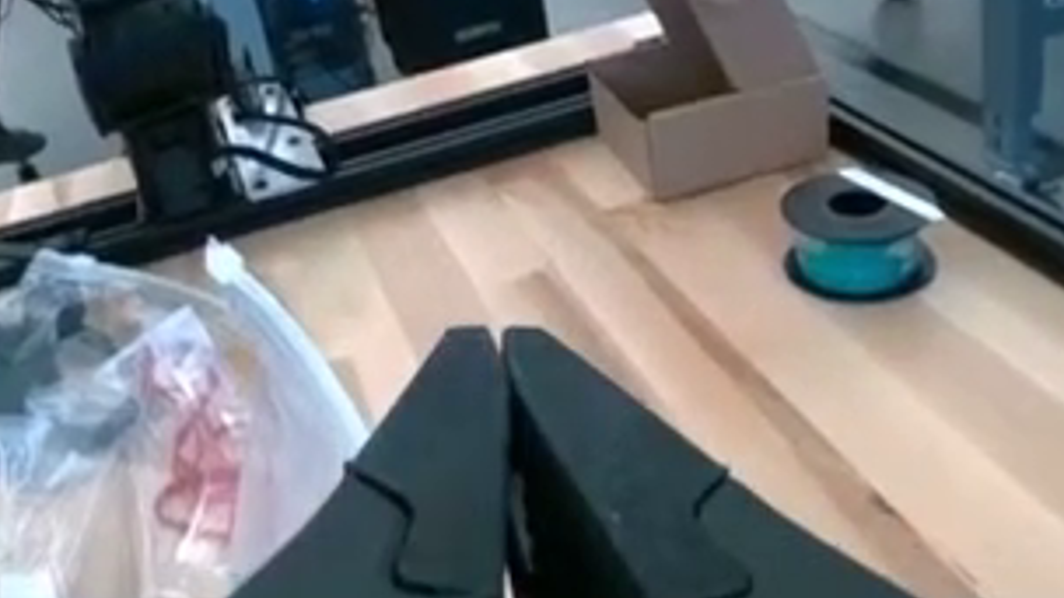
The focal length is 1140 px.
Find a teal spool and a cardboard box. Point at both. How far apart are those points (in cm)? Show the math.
Teal spool: pixel (862, 260), depth ≈ 51.0 cm
Cardboard box: pixel (733, 68), depth ≈ 60.6 cm
Difference across the image ≈ 10.2 cm
Depth difference = 60.6 − 51.0 = 9.6 cm
Total distance = √(difference across the image² + depth difference²) = √(10.2² + 9.6²) = 14.0 cm
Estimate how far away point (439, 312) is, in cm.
57.6
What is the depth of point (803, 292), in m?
0.530
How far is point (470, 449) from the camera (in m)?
0.078
